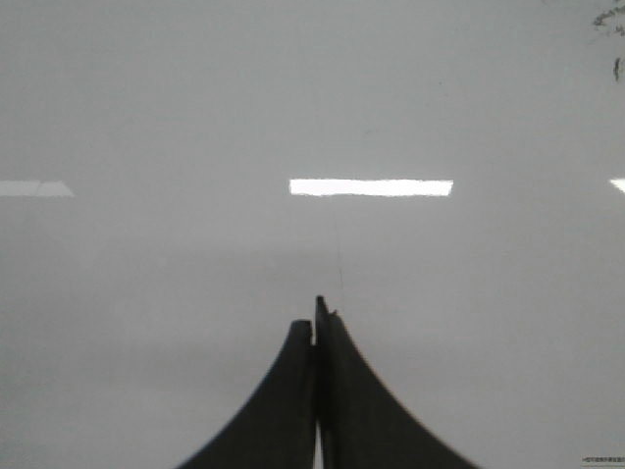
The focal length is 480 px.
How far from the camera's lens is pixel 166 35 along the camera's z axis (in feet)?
1.030

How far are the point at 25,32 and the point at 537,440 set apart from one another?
1.405 ft

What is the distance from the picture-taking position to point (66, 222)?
1.060ft

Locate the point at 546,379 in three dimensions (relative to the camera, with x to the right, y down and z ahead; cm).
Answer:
(14.9, 9.2, 31.4)

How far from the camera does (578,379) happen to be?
31.4 cm

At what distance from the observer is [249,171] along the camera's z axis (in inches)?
12.41

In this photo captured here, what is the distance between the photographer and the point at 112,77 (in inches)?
12.46

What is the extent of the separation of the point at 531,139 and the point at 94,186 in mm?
285

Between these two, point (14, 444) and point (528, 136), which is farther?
point (14, 444)

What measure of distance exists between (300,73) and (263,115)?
36mm

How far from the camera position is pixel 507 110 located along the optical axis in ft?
1.015

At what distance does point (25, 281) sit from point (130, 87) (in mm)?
147

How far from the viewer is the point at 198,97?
1.032 ft

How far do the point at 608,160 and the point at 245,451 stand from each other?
0.322m

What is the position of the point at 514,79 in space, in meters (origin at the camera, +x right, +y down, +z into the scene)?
(0.129, -0.099, 0.309)

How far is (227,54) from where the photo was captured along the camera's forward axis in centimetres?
31.3

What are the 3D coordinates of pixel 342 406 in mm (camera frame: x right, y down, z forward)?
(5, 27, 78)

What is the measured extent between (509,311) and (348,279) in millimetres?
104

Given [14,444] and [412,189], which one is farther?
[14,444]

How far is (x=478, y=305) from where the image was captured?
313 mm
